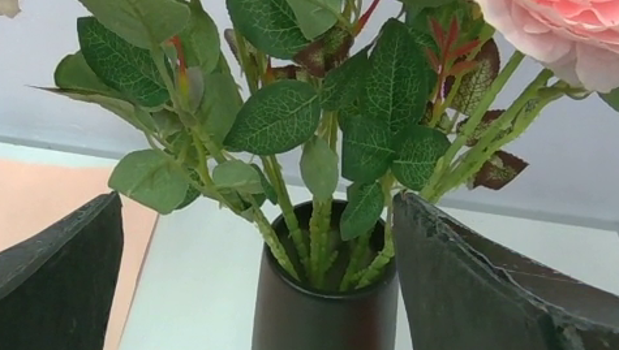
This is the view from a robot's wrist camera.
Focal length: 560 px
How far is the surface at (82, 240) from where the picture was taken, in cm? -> 11.3 cm.
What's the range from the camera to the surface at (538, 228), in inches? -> 24.4 in.
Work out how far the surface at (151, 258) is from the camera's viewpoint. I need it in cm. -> 56.1 cm.
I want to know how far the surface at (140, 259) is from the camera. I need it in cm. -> 55.8 cm.
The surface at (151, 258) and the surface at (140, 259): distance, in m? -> 0.012 m.
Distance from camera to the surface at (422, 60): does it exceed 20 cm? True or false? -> True.
